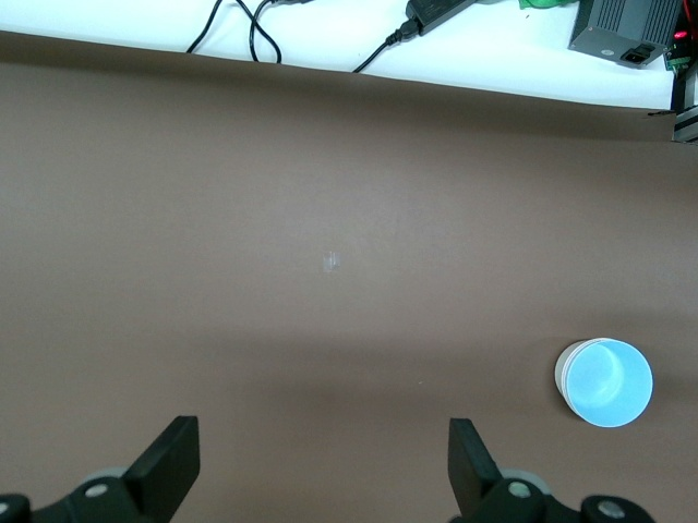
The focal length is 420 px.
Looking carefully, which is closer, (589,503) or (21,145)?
(589,503)

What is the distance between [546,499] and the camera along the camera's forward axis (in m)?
0.101

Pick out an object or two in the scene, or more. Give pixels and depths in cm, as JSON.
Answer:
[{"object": "blue bowl", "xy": [608, 381], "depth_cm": 61.6}]

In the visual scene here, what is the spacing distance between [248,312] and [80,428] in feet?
0.992

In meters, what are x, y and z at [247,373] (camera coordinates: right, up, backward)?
(-0.155, -0.157, -0.620)

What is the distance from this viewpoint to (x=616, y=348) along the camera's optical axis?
1.980 ft

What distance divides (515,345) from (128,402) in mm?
578

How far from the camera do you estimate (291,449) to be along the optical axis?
0.620m

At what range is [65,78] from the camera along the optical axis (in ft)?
2.041

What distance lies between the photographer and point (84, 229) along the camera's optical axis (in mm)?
620

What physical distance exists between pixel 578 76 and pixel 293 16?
443 mm

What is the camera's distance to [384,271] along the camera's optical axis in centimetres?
62.3

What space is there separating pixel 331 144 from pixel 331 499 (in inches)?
20.65

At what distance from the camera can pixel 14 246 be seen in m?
0.619

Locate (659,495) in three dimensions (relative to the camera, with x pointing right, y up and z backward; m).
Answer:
(0.455, -0.340, -0.623)

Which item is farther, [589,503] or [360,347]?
[360,347]

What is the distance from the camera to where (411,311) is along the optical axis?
2.044 ft
